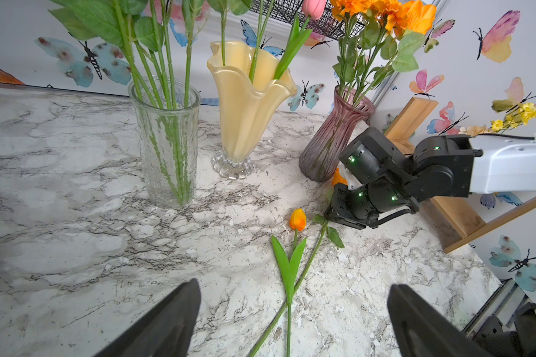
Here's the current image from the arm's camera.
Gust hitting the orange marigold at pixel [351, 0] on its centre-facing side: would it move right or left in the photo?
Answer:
right
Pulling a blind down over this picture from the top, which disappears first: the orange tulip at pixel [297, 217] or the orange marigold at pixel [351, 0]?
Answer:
the orange marigold
